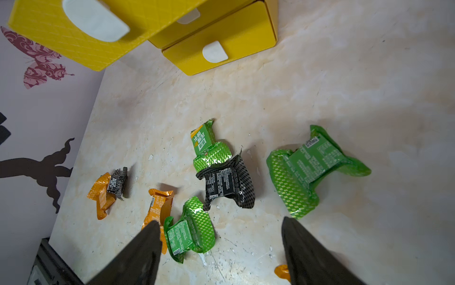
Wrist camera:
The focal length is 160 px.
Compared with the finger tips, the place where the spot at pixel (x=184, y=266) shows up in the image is lower.
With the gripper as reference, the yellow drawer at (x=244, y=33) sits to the right.
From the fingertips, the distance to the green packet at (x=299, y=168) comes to 11.4 centimeters.
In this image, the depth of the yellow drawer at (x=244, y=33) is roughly 22.5 centimeters.
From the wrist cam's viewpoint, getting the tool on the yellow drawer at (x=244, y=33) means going up.
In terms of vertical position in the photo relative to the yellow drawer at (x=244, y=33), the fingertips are further down.
